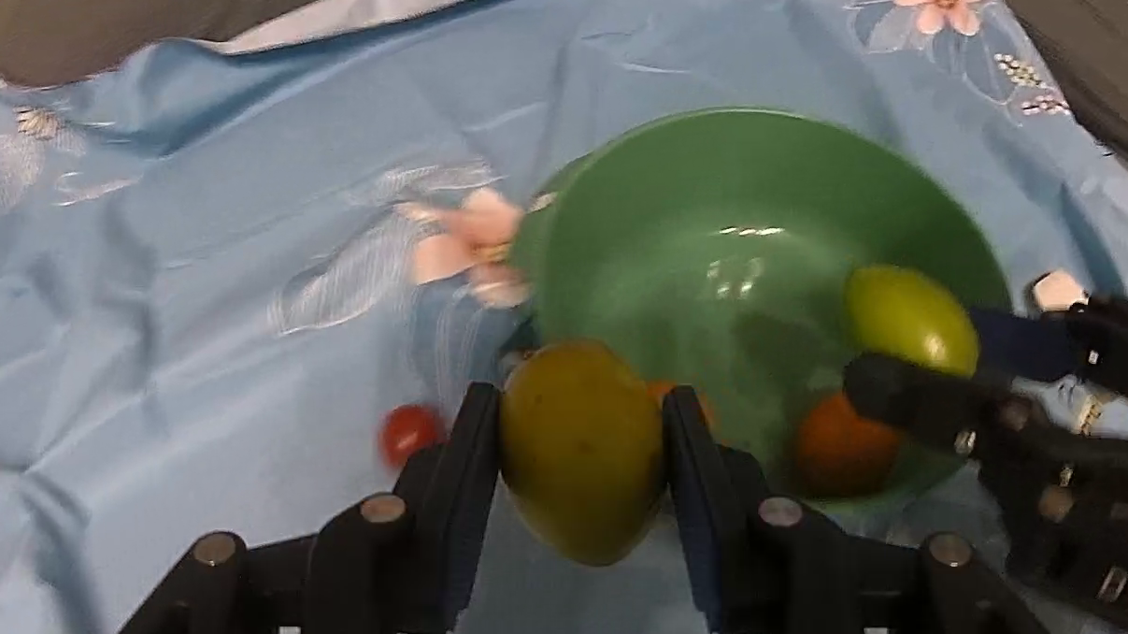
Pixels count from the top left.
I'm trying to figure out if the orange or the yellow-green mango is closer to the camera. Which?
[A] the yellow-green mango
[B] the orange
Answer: [A] the yellow-green mango
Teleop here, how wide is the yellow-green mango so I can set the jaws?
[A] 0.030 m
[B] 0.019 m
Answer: [A] 0.030 m
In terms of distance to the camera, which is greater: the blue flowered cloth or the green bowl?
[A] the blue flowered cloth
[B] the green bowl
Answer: [A] the blue flowered cloth
